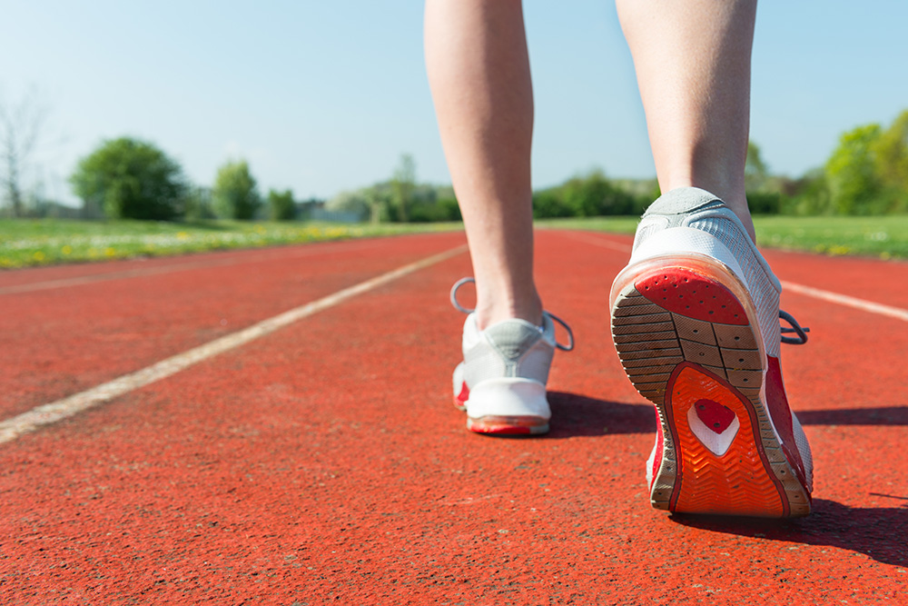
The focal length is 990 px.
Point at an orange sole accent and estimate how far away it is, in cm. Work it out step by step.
Location: (727, 469)
Endpoints: (680, 365), (747, 514)
Size in the image = √((747 − 680)² + (514 − 365)²) = 163 px
Real size ≈ 9.4 cm
Depth = focal length × real size ÷ size in the image = 990 × 9.4 ÷ 163 = 57.1 cm
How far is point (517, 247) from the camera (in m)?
0.792
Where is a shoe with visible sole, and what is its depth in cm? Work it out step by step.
Location: (710, 362)
Endpoints: (672, 191), (745, 515)
Size in the image = √((745 − 672)² + (515 − 191)²) = 332 px
Real size ≈ 18.7 cm
Depth = focal length × real size ÷ size in the image = 990 × 18.7 ÷ 332 = 55.8 cm
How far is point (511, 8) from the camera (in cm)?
77.3
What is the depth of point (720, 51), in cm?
58.9
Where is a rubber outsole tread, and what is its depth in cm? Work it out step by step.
Location: (728, 382)
Endpoints: (652, 272), (754, 515)
Size in the image = √((754 − 652)² + (515 − 272)²) = 264 px
Real size ≈ 14.9 cm
Depth = focal length × real size ÷ size in the image = 990 × 14.9 ÷ 264 = 55.9 cm
